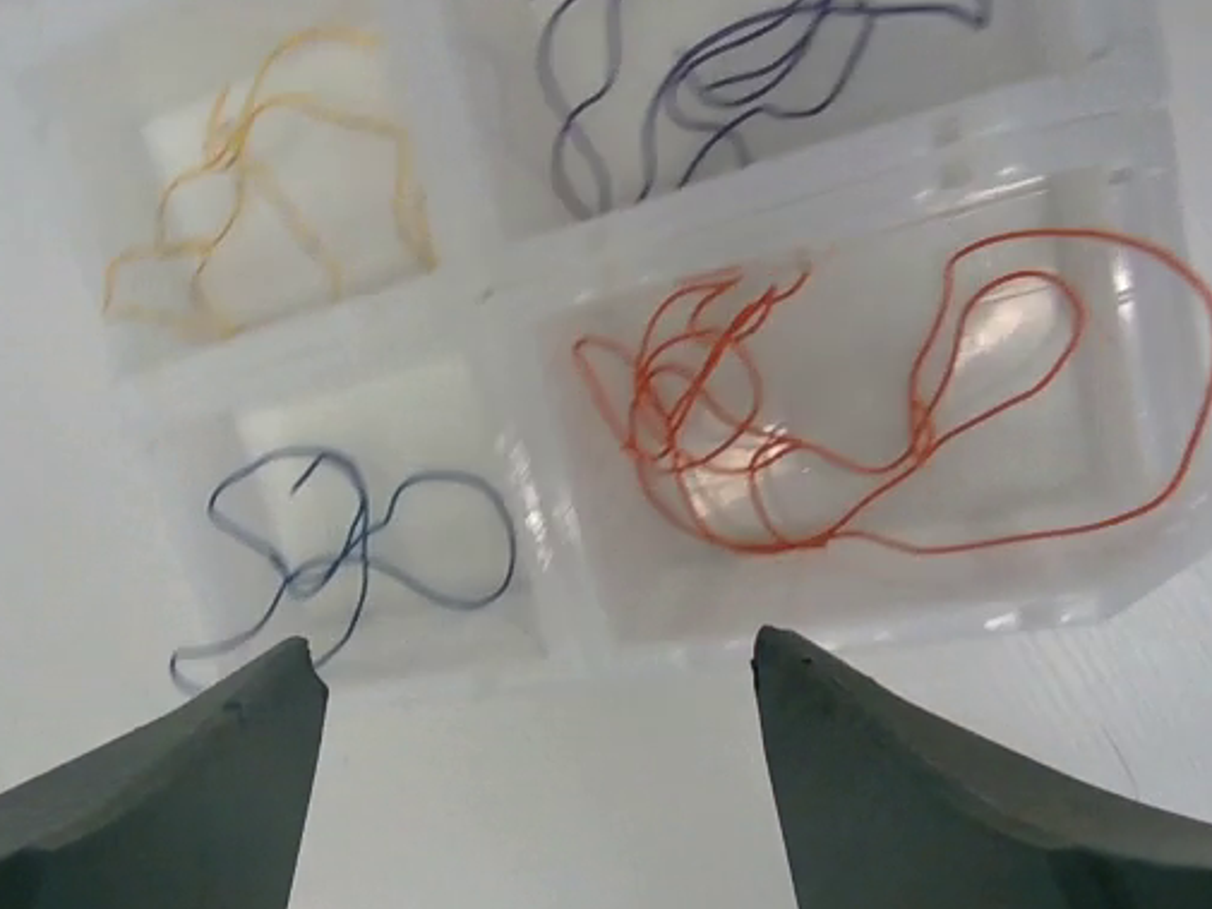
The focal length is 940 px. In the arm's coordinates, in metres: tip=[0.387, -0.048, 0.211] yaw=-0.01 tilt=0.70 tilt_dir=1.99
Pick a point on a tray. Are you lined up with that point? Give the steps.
Tray: at (903, 145)
Spot straight below the gripper: (727, 456)
Gap right in the image ≈ 0.049 m
Gap up in the image ≈ 0.089 m
Image right, in the arm's axes = (cos(yaw), sin(yaw)) = (cos(-0.01), sin(-0.01)) = (1.000, -0.010)
Image up, in the arm's axes = (-sin(yaw), cos(yaw)) = (0.010, 1.000)
Move = gap right × image right + gap up × image up = 0.049 × (1.000, -0.010) + 0.089 × (0.010, 1.000) = (0.050, 0.089) m
New position = tip + move = (0.387, -0.048) + (0.050, 0.089) = (0.437, 0.041) m
Length of the move = √(0.050² + 0.089²) = 0.102 m
Lined up (within 0.02 m)? 0.102 ≥ 0.02, so no
